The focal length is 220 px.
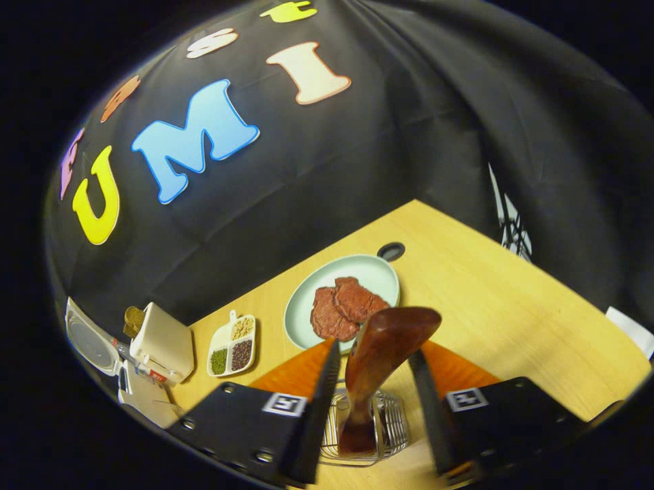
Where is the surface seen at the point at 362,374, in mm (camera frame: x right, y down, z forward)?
(14, 71, 89)

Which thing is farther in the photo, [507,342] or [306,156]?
[306,156]

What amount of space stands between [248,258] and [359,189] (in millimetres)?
375

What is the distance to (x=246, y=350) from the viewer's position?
12.96 inches

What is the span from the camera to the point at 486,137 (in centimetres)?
39.1

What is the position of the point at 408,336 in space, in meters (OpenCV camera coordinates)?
(0.029, 0.039, 0.071)

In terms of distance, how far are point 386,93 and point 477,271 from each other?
22.38 inches

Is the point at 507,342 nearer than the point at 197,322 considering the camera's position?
Yes

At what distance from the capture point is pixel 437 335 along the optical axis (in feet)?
0.674

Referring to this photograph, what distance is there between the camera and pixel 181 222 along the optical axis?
20.71 inches

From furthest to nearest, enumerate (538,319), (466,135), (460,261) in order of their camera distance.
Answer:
(466,135) > (460,261) > (538,319)

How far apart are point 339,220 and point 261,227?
8.48 inches

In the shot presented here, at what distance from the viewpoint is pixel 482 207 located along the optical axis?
53.6cm

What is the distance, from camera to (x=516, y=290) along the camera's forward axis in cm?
18.4

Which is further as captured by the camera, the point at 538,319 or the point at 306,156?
the point at 306,156

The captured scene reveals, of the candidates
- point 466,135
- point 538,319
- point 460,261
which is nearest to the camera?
point 538,319

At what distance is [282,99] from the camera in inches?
17.86

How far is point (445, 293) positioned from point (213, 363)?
0.448 meters

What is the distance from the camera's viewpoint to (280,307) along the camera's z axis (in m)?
0.402

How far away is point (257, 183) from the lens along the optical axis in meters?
0.535

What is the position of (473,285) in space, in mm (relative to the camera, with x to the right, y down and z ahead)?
(182, 59, 228)

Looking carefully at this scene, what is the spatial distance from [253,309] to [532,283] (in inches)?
19.72

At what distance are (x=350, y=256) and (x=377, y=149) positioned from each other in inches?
14.26
